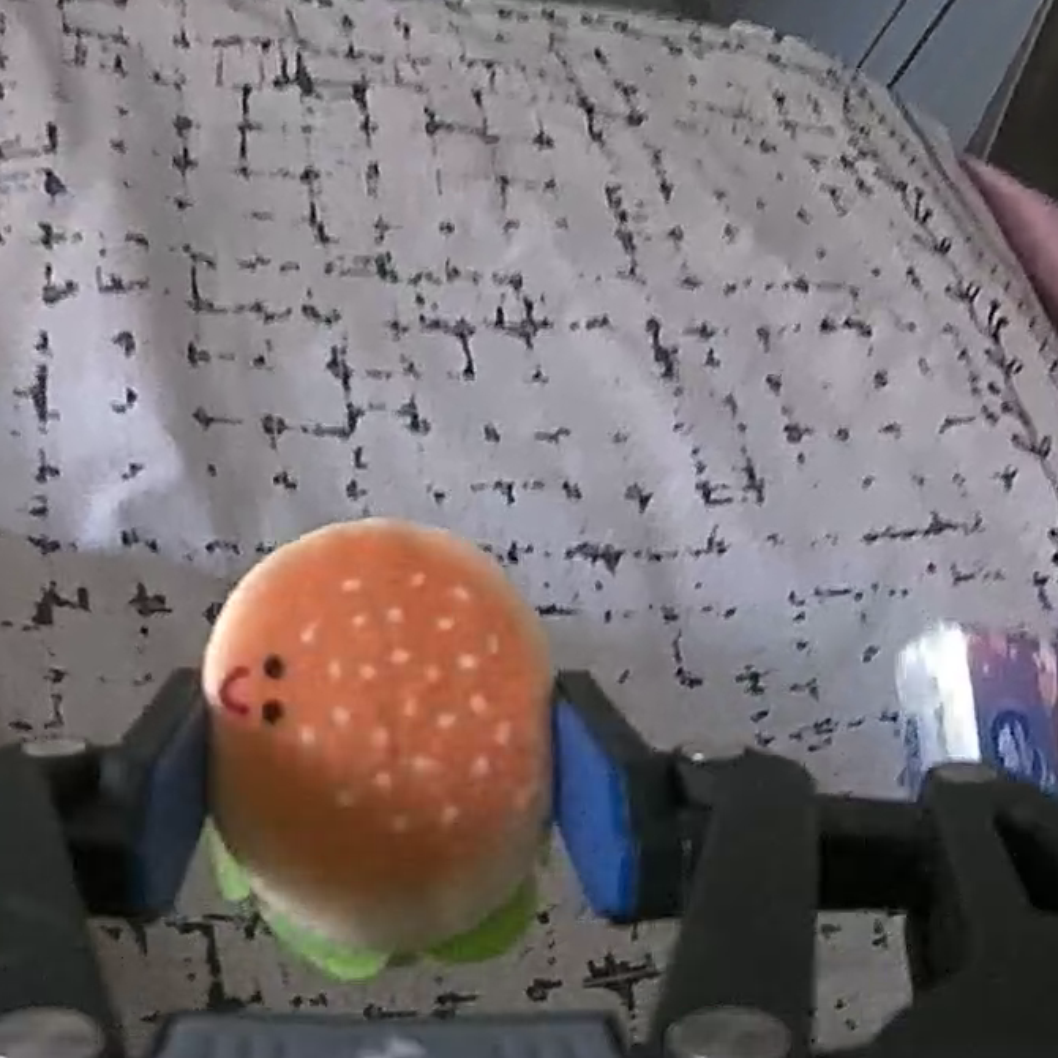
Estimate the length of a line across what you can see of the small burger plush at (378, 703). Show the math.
Actual size ≈ 5.4 cm
Endpoints: (368, 520), (392, 958)
Apparent size = √((392 − 368)² + (958 − 520)²) = 439 px
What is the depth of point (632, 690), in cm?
30.7
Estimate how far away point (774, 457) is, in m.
0.365
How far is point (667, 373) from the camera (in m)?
0.373
